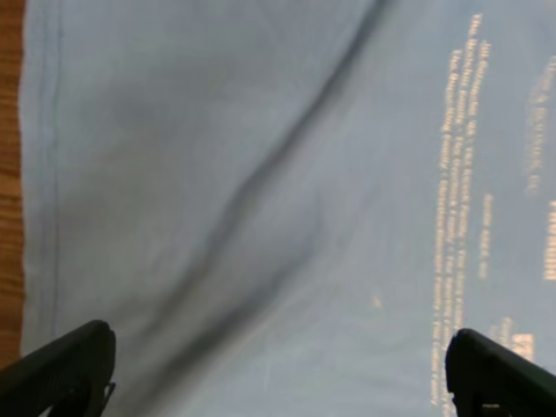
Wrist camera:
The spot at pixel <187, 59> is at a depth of 0.195 m.
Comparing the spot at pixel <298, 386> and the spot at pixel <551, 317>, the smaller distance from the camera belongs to the spot at pixel <298, 386>.
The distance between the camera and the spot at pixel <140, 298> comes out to 0.203 m.
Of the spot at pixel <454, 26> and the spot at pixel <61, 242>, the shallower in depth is the spot at pixel <61, 242>.
